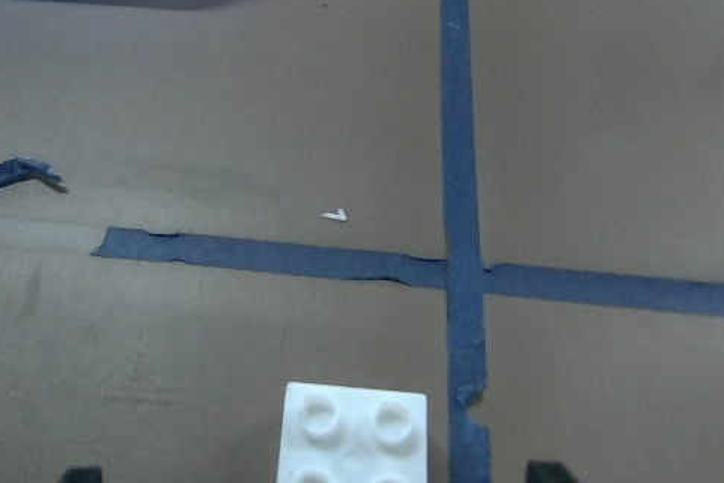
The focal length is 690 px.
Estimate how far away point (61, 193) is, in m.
0.214
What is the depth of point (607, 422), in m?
0.169
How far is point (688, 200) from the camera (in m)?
0.201
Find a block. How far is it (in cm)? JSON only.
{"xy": [353, 444], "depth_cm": 15.1}
